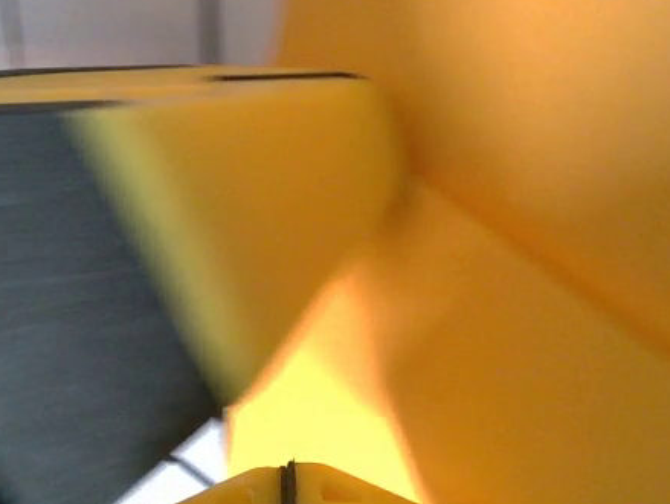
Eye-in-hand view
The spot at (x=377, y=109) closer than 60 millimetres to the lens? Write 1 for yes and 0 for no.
0
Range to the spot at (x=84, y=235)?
59 millimetres
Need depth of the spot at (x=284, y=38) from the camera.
105 millimetres
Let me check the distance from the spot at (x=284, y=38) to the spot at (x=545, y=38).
46 millimetres
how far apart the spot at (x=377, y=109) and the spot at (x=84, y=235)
42 millimetres
